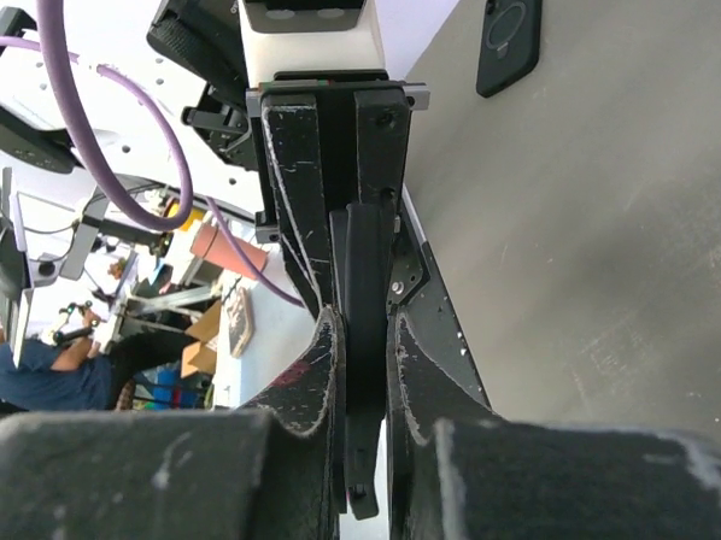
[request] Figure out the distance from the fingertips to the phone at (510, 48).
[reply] Around 427 mm.
